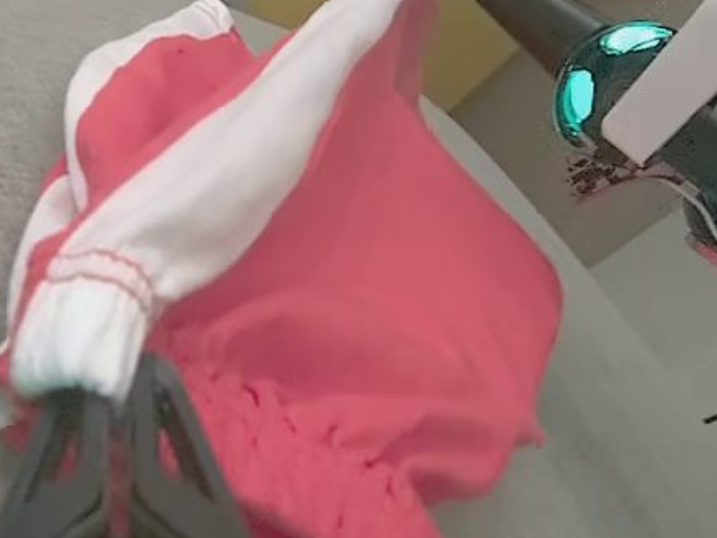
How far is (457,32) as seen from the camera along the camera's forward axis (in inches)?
33.59

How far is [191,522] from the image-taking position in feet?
0.248

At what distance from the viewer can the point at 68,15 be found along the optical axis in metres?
0.288

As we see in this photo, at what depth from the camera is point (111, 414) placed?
0.285 ft

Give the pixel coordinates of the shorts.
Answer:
(361,282)

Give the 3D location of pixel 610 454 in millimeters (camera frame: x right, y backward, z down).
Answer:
(112, -414, 86)

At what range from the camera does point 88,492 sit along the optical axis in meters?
0.075

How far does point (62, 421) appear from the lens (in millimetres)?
85

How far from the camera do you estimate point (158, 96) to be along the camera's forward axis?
0.197 metres

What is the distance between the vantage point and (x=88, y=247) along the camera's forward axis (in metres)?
0.099
